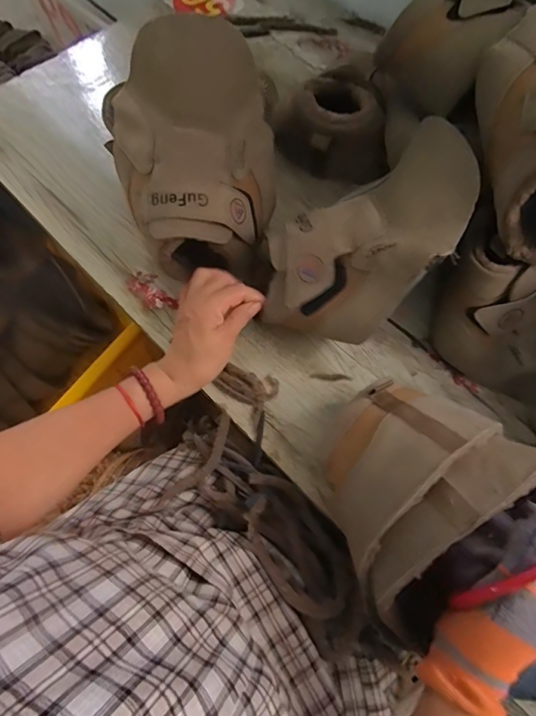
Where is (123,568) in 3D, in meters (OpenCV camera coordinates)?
(-0.094, 0.137, 0.282)

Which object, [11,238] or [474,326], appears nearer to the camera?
[474,326]

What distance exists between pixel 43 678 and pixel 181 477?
0.26 meters

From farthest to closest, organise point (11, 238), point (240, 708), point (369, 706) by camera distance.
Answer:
point (11, 238)
point (369, 706)
point (240, 708)

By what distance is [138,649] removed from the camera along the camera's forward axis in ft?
0.76

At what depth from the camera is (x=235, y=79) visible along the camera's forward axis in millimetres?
421

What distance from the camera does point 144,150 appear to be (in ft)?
1.47

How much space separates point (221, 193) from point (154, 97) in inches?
4.36

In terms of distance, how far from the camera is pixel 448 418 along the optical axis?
0.37 metres

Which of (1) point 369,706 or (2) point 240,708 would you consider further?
(1) point 369,706

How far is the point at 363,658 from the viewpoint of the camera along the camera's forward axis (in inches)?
16.32

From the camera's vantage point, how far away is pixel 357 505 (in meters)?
0.35

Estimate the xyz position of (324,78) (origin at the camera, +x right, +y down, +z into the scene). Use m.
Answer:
(0.065, -0.323, 0.503)

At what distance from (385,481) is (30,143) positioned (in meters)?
0.63

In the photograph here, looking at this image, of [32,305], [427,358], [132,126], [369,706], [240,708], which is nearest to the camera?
[240,708]

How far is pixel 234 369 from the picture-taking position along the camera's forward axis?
1.562ft

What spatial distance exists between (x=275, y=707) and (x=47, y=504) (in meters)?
0.23

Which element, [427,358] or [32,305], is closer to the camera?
[427,358]

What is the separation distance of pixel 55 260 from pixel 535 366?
792 millimetres

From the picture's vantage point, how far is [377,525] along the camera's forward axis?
0.34m

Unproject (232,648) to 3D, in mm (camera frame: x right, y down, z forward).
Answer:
(-23, 190, 285)

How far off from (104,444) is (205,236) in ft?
0.75

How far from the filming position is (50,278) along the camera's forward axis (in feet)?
2.74
